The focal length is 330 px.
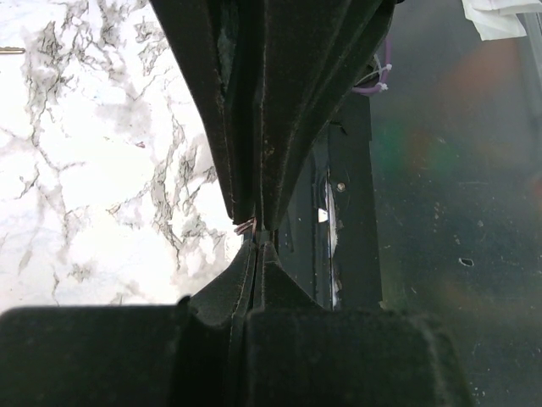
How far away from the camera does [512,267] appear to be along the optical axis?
0.452 m

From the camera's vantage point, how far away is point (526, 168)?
521 millimetres

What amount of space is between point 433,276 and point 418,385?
1.375 feet

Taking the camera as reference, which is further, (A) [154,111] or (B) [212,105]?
(A) [154,111]

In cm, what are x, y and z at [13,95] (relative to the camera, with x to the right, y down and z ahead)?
(-23.6, -10.2, 29.8)

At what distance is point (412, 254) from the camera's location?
398 mm

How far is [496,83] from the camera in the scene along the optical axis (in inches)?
21.89

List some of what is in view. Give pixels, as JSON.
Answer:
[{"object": "key", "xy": [246, 226]}]

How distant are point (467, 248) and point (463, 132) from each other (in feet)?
0.584

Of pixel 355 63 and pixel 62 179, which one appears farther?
pixel 62 179

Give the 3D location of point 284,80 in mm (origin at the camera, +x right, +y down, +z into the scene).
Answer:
(2, -27, 69)

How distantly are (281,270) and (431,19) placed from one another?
0.605 m

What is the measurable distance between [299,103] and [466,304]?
43.2 centimetres

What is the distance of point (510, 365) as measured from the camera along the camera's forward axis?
40.5cm

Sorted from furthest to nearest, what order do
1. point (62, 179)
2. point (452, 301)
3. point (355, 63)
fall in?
point (452, 301)
point (62, 179)
point (355, 63)

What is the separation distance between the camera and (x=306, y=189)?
0.376 meters

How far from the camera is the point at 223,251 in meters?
0.325

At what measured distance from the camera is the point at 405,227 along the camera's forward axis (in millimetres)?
406
